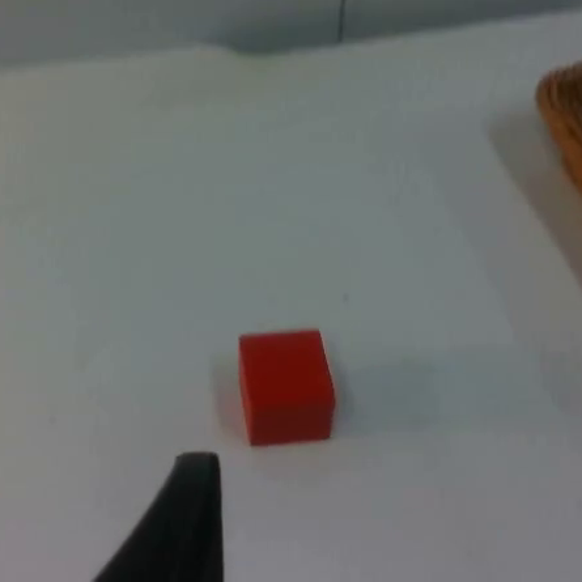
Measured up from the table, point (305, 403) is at 4.6 cm.
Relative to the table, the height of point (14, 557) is 0.0 cm.
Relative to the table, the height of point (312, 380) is 4.9 cm.
